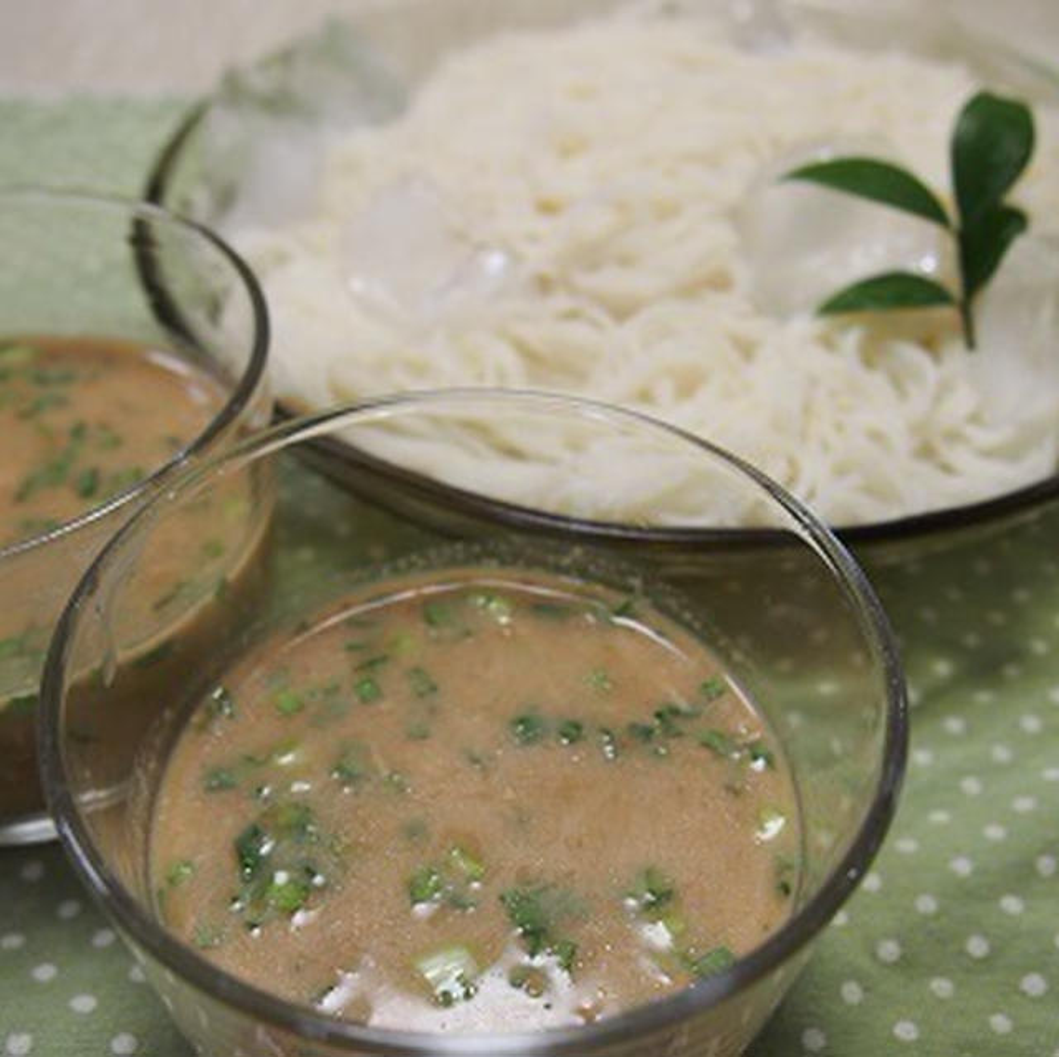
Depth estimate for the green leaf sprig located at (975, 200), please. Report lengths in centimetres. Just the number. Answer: 45.8
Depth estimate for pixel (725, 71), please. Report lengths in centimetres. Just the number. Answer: 53.0
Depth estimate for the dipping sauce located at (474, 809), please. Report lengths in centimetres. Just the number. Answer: 37.6
